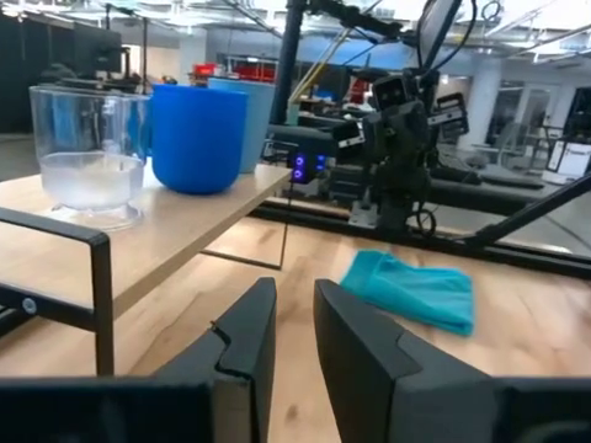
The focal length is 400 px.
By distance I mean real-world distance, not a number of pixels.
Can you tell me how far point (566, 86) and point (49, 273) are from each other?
545.0 centimetres

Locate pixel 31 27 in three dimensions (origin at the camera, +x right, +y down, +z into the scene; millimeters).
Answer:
(-2889, -2126, 4092)

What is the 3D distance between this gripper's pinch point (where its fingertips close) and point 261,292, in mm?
17

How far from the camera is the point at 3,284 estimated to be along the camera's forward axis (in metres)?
0.176

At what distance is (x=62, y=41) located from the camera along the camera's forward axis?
4.010 meters

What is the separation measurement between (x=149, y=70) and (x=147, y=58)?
12.9 cm

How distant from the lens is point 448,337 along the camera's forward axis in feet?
1.820

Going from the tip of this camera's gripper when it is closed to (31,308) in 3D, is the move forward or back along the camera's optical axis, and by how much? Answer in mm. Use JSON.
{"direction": "forward", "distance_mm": 66}

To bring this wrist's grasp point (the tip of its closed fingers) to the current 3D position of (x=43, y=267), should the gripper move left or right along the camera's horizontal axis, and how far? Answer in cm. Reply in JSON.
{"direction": "left", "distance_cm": 13.1}

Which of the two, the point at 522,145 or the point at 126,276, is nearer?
the point at 126,276

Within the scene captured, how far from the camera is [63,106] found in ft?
0.746

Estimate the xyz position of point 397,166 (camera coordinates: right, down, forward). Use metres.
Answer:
(0.182, -0.099, 0.745)

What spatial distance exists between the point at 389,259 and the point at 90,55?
451.7 cm

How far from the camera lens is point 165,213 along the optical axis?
301mm

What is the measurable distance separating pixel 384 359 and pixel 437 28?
2.320ft

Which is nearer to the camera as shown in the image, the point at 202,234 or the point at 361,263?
the point at 202,234

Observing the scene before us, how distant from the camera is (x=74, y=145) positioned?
0.236 m

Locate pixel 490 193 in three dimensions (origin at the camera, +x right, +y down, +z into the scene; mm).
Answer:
(378, -54, 811)

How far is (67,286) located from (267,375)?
0.498ft

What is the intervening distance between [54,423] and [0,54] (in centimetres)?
529.8

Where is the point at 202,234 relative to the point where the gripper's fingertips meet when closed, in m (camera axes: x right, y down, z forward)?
(-0.065, -0.011, 0.161)

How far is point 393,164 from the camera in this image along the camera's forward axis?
0.748 m

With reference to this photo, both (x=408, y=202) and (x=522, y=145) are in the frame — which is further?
(x=522, y=145)

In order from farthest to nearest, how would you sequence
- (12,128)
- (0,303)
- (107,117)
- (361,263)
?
(12,128)
(361,263)
(107,117)
(0,303)

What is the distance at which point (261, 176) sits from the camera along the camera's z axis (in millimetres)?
464

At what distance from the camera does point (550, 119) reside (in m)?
4.633

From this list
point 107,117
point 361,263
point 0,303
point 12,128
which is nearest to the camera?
point 0,303
